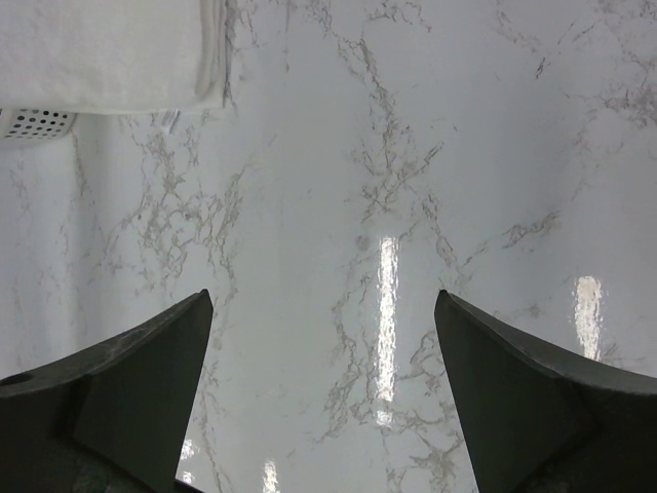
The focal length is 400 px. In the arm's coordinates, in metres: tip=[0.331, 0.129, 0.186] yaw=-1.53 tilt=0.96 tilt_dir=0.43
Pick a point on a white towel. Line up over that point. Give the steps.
White towel: at (130, 67)
Where the gripper would land: (435, 273)
Offset right in the picture ~ -0.345 m
Offset up in the picture ~ 0.230 m
Picture right, in the arm's axes = (cos(yaw), sin(yaw)) = (cos(-1.53), sin(-1.53)) = (0.041, -0.999)
Picture up, in the arm's axes = (-sin(yaw), cos(yaw)) = (0.999, 0.041)
Move = offset right * picture right + offset up * picture up = -0.345 * (0.041, -0.999) + 0.230 * (0.999, 0.041) = (0.216, 0.354) m
Target = tip + move = (0.331, 0.129) + (0.216, 0.354) = (0.547, 0.483) m
Distance to move = sqrt(0.216**2 + 0.354**2) = 0.415 m
Lined up before the move (within 0.02 m)? 0.415 >= 0.02, so no
